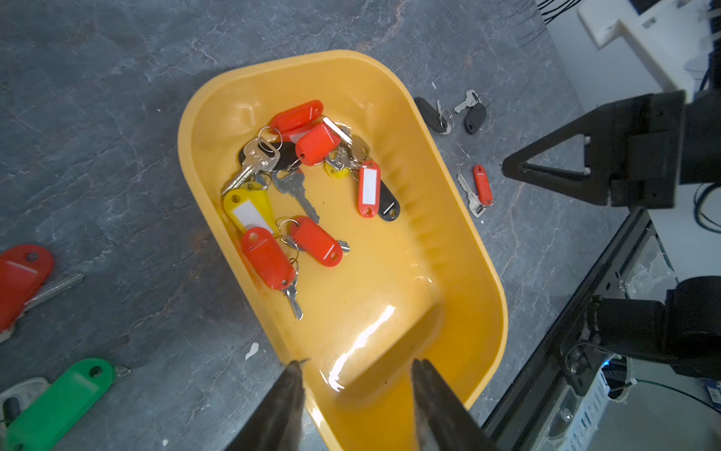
toward the red tag located at 369,186, the camera-relative depth direction for the green-tagged key located at 68,403: farther
Left/right direction to push the red-tagged key located at 309,235 to the green-tagged key located at 68,403: left.
If the green-tagged key located at 68,403 were picked up and set down at the red tag located at 369,186, it would have traveled across the image to the right.
The answer for where the red tag located at 369,186 is vertically in the image relative to the green-tagged key located at 68,403 is up.
In image terms, the vertical direction the green-tagged key located at 68,403 must move to reach the red-tagged key located at 309,235 is up.
